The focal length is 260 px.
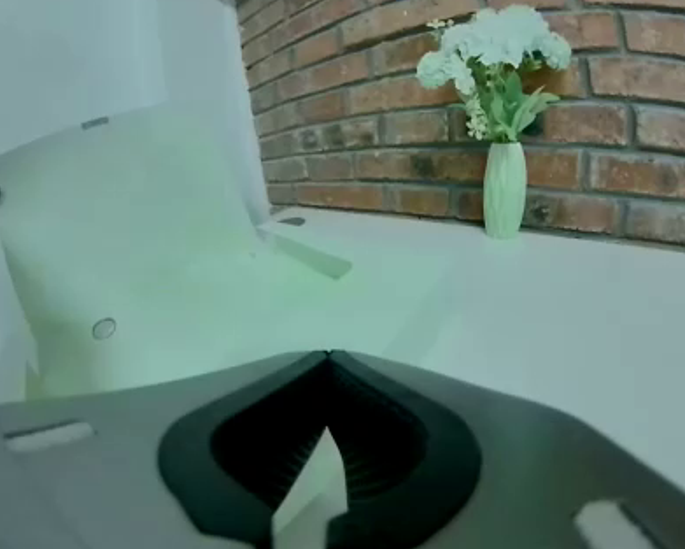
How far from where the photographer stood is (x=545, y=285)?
0.784 ft

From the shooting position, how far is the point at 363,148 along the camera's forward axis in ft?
1.41

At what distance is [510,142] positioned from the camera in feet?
0.85

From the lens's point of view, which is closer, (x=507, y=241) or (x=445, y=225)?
(x=507, y=241)

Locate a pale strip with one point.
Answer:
(300, 514)

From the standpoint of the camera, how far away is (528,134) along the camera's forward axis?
0.900 feet

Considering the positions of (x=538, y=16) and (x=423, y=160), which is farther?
(x=423, y=160)

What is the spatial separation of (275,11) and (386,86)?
0.32m

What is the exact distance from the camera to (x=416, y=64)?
306mm

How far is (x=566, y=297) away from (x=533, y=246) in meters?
0.11

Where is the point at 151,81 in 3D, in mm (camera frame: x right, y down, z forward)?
(-403, -386, 379)

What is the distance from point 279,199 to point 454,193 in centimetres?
42.7

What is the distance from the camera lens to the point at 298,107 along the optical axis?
46.6cm

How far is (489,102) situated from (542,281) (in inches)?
7.65

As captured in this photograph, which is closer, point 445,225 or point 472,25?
point 472,25

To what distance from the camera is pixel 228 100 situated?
19.96 inches

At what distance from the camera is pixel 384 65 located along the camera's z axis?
33.2 cm

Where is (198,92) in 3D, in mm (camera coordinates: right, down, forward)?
(-325, -397, 452)
